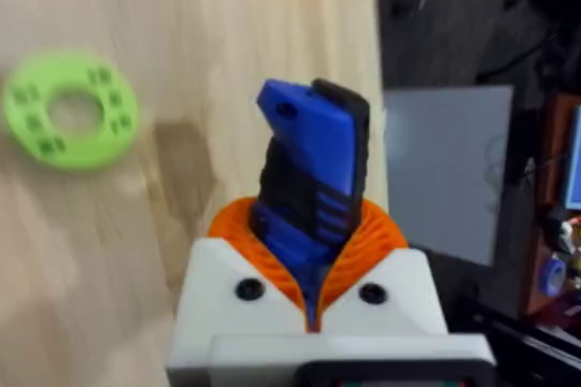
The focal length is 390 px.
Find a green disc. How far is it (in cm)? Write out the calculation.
Pixel: (59, 73)
Opposite edges: (70, 53), (70, 168)
Span in the image = 168 − 53 = 115 px
True span ≈ 8.5 cm
Depth = focal length × true span ÷ span in the image = 390 × 8.5 ÷ 115 = 28.8 cm
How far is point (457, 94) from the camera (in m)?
1.414
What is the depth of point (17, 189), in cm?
29.6
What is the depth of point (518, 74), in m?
2.732
